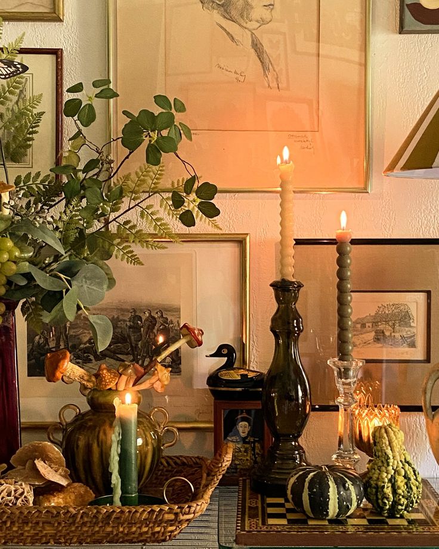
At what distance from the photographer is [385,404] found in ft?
3.92

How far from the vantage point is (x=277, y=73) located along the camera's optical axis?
120 centimetres

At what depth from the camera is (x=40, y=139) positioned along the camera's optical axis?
3.97 feet

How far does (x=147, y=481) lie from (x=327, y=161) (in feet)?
2.04

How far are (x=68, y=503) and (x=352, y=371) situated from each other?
46cm

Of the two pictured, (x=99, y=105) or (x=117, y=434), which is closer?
(x=117, y=434)

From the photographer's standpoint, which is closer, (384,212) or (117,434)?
(117,434)

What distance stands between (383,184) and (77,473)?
71 cm

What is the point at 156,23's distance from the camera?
3.93ft

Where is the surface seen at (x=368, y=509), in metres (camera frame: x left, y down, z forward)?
(-0.20, 0.32, 0.93)

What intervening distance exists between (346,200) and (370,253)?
0.10 meters

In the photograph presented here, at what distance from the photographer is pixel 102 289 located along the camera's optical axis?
2.92ft

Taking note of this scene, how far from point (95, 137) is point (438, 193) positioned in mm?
623

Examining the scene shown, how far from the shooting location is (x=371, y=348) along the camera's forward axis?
3.94ft

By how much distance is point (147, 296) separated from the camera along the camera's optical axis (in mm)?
1206

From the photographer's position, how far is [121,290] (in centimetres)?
120

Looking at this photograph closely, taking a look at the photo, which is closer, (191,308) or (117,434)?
(117,434)

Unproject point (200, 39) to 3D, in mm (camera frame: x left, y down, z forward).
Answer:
(34, -415, 1196)

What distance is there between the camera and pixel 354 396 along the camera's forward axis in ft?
3.51

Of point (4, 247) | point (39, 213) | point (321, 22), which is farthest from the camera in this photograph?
point (321, 22)

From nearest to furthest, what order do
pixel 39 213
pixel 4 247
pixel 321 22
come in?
pixel 4 247
pixel 39 213
pixel 321 22

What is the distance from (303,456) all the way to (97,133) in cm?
66

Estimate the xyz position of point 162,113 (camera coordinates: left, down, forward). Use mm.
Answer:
(82, -232, 975)
